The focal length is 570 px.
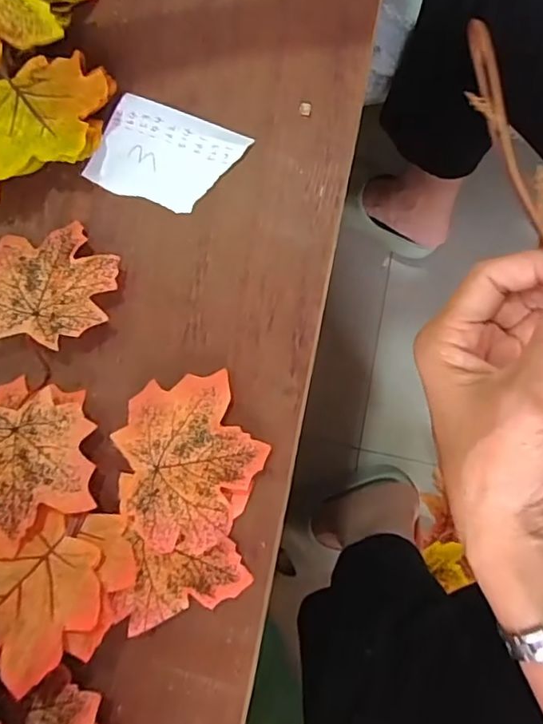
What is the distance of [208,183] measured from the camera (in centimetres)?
35.8

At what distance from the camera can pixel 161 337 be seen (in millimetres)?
356

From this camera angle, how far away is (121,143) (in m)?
0.372

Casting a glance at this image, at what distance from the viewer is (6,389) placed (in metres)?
0.373

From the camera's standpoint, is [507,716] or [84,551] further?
[84,551]

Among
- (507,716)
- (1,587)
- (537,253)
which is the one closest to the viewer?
(537,253)

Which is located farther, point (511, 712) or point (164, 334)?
point (164, 334)

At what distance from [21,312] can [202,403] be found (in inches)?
5.00

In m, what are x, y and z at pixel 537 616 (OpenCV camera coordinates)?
(0.111, 0.103, 0.245)

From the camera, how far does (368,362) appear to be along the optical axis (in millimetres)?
805

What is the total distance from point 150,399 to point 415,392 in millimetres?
531

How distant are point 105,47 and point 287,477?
31.7cm

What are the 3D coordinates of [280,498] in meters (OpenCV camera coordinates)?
(0.006, 0.074, 0.335)

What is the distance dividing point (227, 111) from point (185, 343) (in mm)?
157

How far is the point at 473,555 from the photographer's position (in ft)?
0.820

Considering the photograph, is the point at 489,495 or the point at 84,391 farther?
the point at 84,391

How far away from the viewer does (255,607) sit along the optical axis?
1.100 ft

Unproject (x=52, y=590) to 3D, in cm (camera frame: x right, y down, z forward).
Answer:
(-11.4, 11.7, 33.3)

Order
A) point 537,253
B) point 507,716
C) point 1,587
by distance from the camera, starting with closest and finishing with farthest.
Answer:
1. point 537,253
2. point 507,716
3. point 1,587

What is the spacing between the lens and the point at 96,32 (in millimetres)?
385

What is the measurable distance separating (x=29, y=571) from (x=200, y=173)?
247 mm

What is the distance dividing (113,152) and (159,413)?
0.581 ft

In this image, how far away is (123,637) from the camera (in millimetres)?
339
